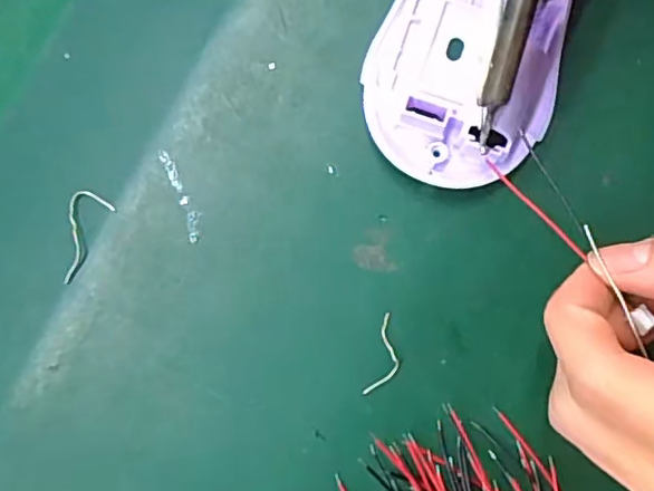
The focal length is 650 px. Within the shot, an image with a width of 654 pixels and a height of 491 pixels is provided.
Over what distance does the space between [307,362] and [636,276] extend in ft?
0.33

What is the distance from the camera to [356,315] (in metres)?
0.21

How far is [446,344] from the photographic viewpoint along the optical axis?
0.21 metres

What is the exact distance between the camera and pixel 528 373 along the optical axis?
0.21 metres

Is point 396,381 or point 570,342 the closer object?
point 570,342

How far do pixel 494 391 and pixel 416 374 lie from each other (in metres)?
0.03

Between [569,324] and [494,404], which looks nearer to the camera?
[569,324]

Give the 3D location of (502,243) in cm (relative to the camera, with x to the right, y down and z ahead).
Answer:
(5.8, -0.1, 21.6)

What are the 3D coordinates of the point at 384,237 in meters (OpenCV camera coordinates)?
(0.019, -0.003, 0.216)

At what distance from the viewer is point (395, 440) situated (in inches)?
8.00

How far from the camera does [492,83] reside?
18.3cm

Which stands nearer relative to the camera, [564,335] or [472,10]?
[564,335]

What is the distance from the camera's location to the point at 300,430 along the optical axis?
20.5cm

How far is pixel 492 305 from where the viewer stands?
212mm

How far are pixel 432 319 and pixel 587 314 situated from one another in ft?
0.17

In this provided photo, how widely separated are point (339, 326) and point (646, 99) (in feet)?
0.43

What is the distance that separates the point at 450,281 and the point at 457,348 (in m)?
0.02

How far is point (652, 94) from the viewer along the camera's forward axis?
0.741ft

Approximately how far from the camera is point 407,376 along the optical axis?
0.681ft

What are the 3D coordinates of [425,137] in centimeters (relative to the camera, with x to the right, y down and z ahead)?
(3.2, -3.5, 21.4)
